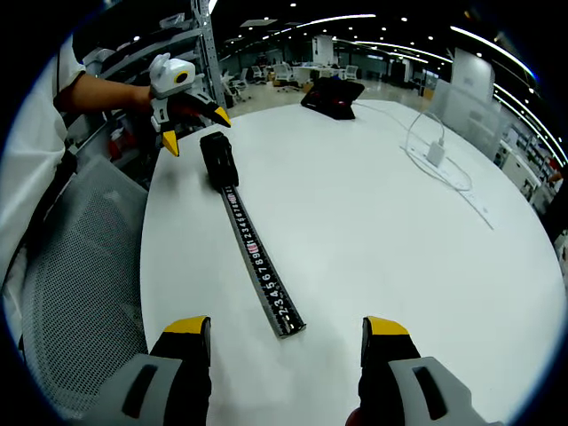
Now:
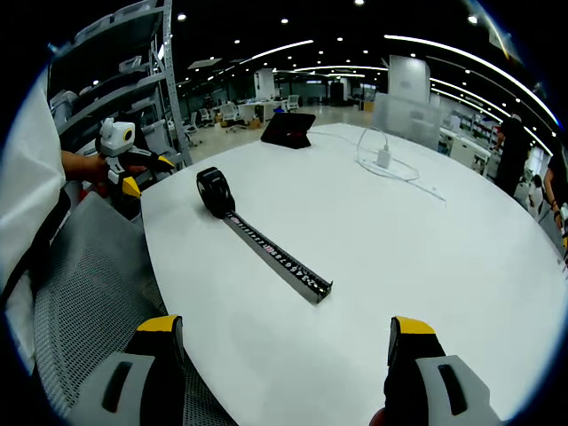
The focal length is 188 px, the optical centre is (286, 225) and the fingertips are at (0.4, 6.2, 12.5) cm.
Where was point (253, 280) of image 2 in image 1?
[225, 281]
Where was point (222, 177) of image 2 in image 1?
[226, 145]
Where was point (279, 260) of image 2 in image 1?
[257, 268]
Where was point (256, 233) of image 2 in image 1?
[247, 222]
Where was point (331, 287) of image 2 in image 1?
[304, 328]
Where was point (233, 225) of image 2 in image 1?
[228, 205]
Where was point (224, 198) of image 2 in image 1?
[225, 170]
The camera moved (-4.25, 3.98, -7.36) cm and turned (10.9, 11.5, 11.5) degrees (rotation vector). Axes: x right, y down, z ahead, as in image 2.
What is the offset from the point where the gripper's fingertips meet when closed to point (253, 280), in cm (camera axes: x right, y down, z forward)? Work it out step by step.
In image 1: (225, 281)
Lens distortion: small
Corrected for the turn = (225, 281) rotated by (-10.9, -11.5, -11.5) degrees = (191, 348)
Shift in y = 348 - 280 = 68 px
Pixels from centre = 348 - 225 = 123 px
Depth = (focal length * move down - pixels from centre * move ahead) / shift = (188 * 3.98 - 123 * (-7.36)) / 68 = (748.24 - (-905.28)) / 68 = 1653.52 / 68 = 24.3 cm
Right of the camera ~ -4.4 cm
Down from the camera ~ 7.4 cm
Offset = (right, down, depth) - fingertips = (-4.4, 7.4, 24.3) - (0.4, 6.2, 12.5) = (-4.8, 1.2, 11.8) cm
Between the fingers? no
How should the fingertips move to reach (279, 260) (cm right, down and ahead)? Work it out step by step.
In image 1: (257, 268)
Lens distortion: small
Corrected for the turn = (257, 268) rotated by (-10.9, -11.5, -11.5) degrees = (228, 321)
Shift in y = 321 - 260 = 61 px
Pixels from centre = 321 - 225 = 96 px
Depth = (focal length * move down - pixels from centre * move ahead) / shift = (188 * 3.98 - 96 * (-7.36)) / 61 = (748.24 - (-706.56)) / 61 = 1454.8 / 61 = 23.8 cm
Right of the camera = (x - centre x) * depth / focal length = (279 - 286) * 23.8 / 188 = -0.9 cm
Down from the camera = (y - centre y) * depth / focal length = (260 - 225) * 23.8 / 188 = 4.4 cm
Offset = (right, down, depth) - fingertips = (-0.9, 4.4, 23.8) - (0.4, 6.2, 12.5) = (-1.3, -1.8, 11.3) cm
Between the fingers? no
